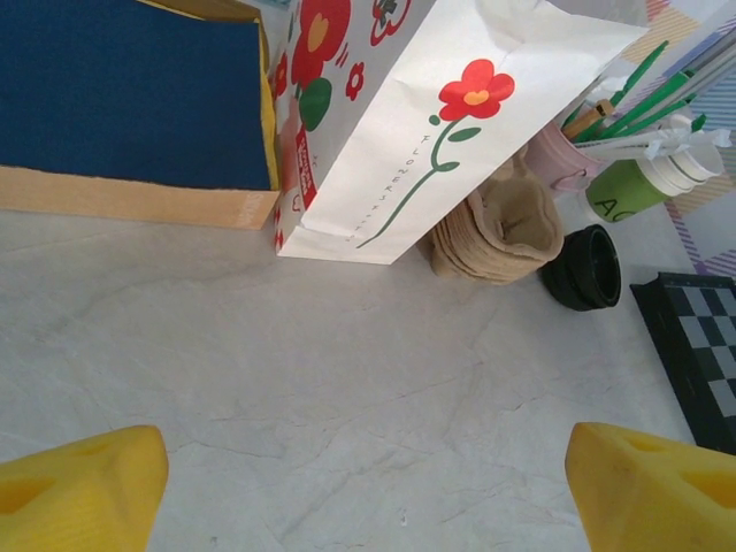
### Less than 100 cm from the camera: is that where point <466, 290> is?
yes

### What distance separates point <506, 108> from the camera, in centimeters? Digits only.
25.2

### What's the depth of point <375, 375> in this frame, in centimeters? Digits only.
37.5

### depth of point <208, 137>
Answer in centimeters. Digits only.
35.9

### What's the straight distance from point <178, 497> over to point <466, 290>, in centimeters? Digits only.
31.2

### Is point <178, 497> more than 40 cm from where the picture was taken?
no

